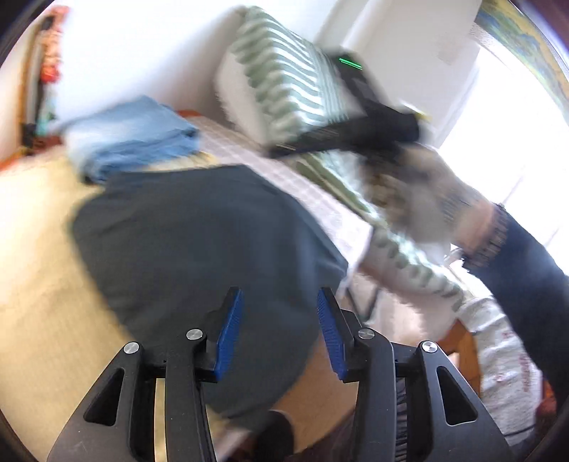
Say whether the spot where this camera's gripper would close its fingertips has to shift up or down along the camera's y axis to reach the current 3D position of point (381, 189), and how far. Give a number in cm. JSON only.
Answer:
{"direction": "up", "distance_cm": 7.7}

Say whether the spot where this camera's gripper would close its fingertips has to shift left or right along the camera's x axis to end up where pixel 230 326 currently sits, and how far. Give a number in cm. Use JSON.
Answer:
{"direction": "left", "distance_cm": 2.2}

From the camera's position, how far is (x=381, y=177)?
0.625 feet

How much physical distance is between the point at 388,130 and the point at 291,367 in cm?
24.0

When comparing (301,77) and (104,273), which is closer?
(104,273)

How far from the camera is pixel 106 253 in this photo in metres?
0.18

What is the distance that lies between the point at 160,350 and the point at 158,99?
0.65 m

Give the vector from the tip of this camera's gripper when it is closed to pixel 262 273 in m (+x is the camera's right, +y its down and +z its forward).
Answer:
(-0.022, 0.012, 0.116)

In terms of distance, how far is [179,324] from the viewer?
0.590 feet

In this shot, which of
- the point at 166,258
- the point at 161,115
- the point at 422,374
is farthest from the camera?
the point at 161,115

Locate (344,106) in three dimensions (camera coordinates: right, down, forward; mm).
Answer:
(278, -570, 830)

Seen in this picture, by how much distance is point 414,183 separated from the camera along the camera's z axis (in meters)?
0.18

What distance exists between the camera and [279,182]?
0.46m

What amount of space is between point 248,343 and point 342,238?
280 millimetres

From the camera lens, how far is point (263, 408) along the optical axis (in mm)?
151

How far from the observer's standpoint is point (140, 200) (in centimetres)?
23.9

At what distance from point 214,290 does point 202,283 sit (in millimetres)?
15

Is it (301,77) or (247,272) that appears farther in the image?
(301,77)

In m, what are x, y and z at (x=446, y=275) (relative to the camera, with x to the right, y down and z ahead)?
(0.423, 0.109, 0.436)

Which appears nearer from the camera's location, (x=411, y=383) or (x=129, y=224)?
(x=411, y=383)

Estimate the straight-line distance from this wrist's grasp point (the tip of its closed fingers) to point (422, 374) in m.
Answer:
0.09

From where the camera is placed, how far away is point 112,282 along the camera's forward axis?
170 millimetres

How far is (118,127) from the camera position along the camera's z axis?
0.31 metres

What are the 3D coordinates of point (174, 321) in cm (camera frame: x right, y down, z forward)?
(-10.5, 8.6, 18.0)

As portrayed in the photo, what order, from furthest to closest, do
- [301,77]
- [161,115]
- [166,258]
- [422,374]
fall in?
1. [301,77]
2. [161,115]
3. [166,258]
4. [422,374]

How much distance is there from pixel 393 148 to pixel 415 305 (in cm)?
51.0

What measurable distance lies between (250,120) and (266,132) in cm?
5.6
